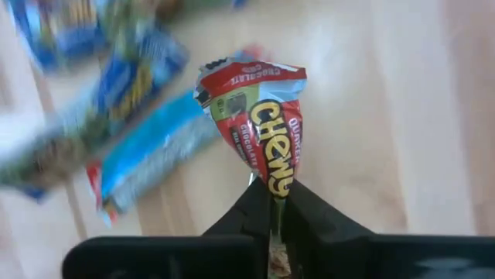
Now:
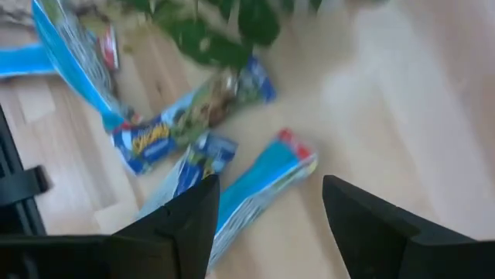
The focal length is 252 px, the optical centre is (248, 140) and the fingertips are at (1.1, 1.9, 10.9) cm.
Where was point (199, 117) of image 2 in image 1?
[141, 3]
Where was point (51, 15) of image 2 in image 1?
out of view
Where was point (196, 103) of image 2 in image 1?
out of view
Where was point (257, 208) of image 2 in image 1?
[201, 137]
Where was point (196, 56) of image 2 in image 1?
out of view
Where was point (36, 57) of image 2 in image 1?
out of view
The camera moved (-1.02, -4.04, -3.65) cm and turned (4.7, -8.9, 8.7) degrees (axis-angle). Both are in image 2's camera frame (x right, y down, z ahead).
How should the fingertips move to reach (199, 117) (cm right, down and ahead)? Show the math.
Same point in image 1: (141, 3)
Lens distortion: small
Without the rotation = (141, 3) rotated by (-4.7, 8.9, -8.7) degrees = (172, 48)
Parallax in y = 48 - 117 = -69 px
Pixels from centre = 48 - 140 = -92 px
Depth = (focal length * move down - pixels from centre * move ahead) / parallax = (252 * (-4.04) - (-92) * (-3.65)) / (-69) = (-1018.08 - 335.8) / (-69) = -1353.88 / (-69) = 19.6 cm
Right of the camera = (x - centre x) * depth / focal length = (199 - 248) * 19.6 / 252 = -3.8 cm
Down from the camera = (y - centre y) * depth / focal length = (117 - 140) * 19.6 / 252 = -1.8 cm
From the fingertips = (right, down, depth) - fingertips = (-3.8, -1.8, 19.6) - (1.1, 1.9, 10.9) = (-4.9, -3.7, 8.7) cm
If I closed now, would that point be between the fingertips? no
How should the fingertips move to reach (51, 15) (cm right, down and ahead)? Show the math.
Same point in image 1: out of view, so can't triangulate
Depth by eye ≈ 20.5 cm
Right of the camera ≈ -16.3 cm
Down from the camera ≈ -10.3 cm
From the fingertips = (right, down, depth) - fingertips = (-16.3, -10.3, 20.5) - (1.1, 1.9, 10.9) = (-17.4, -12.2, 9.6) cm
If I closed now, would that point be between the fingertips? no
